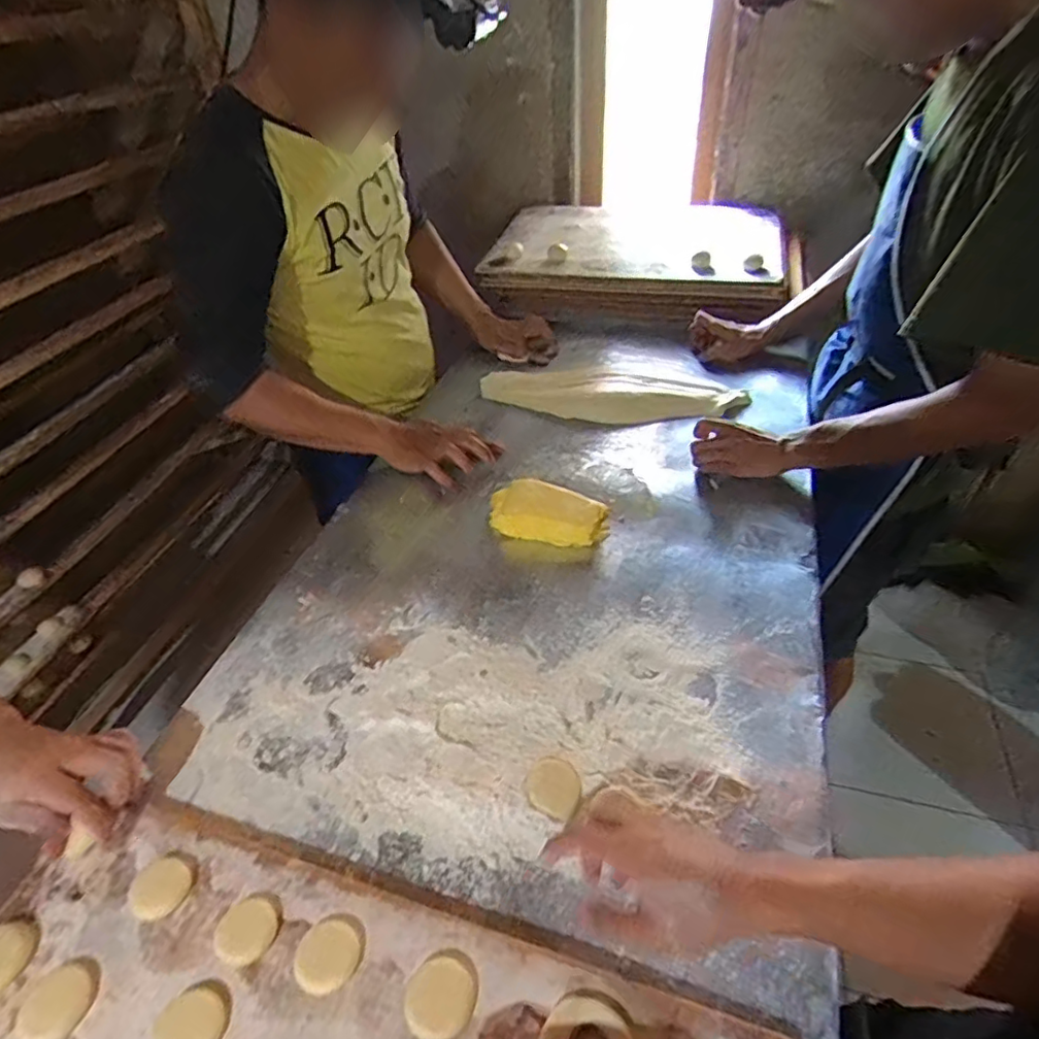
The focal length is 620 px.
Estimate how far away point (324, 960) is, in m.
0.459
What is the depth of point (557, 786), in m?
0.551
